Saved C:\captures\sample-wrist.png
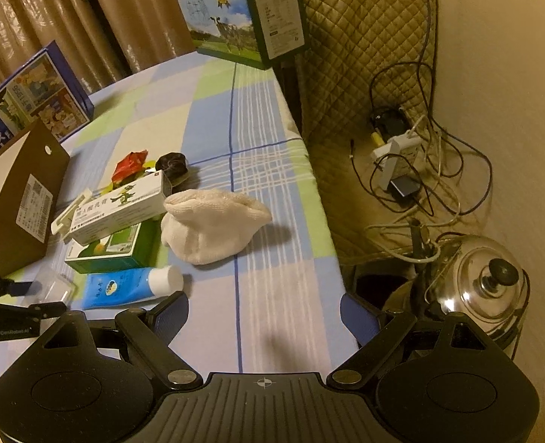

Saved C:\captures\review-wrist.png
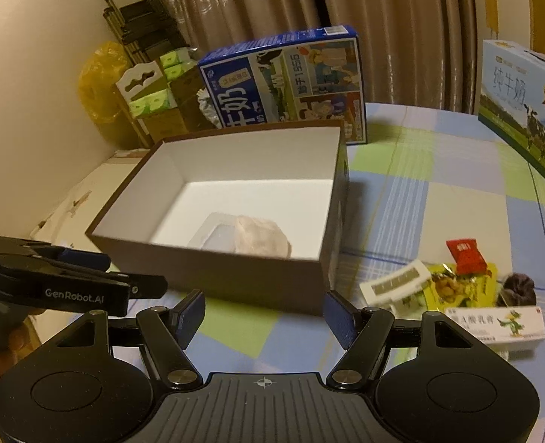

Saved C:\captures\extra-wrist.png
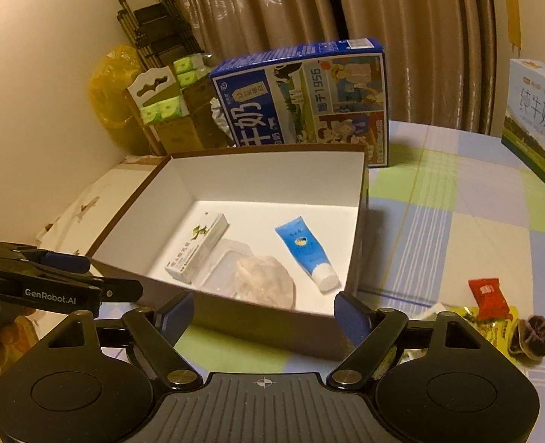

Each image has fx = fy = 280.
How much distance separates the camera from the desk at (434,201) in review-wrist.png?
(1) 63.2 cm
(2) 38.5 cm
2

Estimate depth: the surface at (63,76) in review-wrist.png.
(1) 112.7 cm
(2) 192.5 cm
1

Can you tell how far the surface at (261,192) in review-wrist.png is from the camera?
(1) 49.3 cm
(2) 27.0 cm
1

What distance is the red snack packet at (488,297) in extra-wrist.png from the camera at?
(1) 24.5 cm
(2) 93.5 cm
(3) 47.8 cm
1

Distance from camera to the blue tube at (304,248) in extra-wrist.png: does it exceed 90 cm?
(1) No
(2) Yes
1

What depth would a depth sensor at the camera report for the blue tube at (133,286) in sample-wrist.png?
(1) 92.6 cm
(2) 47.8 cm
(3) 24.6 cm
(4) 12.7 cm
3

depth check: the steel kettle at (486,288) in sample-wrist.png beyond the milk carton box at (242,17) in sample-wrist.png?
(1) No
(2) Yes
1

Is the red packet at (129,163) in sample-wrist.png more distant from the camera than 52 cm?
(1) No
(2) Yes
1

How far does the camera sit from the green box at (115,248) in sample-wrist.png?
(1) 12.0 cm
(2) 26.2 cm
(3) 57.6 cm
2

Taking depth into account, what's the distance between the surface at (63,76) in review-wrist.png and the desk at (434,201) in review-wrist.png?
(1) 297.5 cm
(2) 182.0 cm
2

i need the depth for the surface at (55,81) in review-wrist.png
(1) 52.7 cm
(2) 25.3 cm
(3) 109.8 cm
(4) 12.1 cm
3

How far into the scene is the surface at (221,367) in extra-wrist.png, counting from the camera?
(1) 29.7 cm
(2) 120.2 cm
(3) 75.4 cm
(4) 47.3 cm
1

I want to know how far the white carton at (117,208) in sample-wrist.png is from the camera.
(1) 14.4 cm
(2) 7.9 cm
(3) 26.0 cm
3

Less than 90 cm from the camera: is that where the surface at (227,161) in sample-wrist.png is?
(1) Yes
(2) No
1

